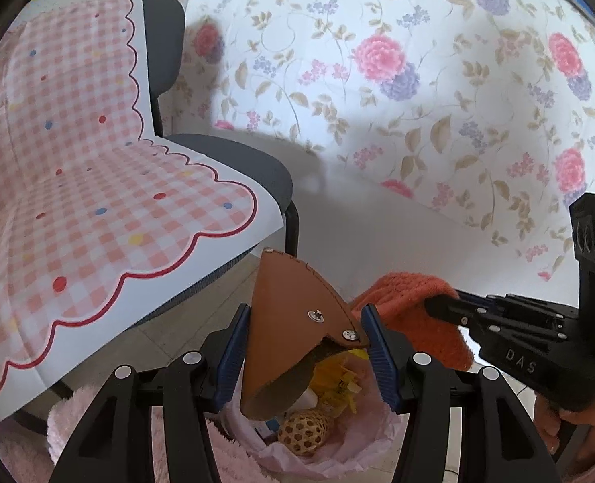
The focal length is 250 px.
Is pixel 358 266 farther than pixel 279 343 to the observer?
Yes

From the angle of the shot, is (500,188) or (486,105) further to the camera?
(500,188)

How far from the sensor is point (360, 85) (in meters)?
0.438

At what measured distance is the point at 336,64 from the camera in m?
0.433

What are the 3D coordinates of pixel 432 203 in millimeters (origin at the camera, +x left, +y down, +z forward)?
(-301, -88, 495)

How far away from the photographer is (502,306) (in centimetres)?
13.8

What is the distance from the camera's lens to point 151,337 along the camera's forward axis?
0.550 m

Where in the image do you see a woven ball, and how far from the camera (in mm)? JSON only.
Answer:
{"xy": [304, 431], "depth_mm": 299}

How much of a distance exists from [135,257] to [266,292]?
13.2 centimetres

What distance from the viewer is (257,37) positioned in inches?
18.11

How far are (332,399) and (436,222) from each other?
448mm

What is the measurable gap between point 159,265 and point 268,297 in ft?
0.386

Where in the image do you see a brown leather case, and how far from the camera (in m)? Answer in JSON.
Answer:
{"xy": [292, 320], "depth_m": 0.105}

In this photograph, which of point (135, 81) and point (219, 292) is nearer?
point (135, 81)

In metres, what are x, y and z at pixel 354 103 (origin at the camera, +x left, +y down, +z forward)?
(-0.119, -0.298, 0.466)

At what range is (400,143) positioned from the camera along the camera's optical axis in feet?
1.527

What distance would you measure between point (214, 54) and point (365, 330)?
761mm

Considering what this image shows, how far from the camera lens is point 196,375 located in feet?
0.221

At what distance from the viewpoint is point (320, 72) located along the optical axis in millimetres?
457
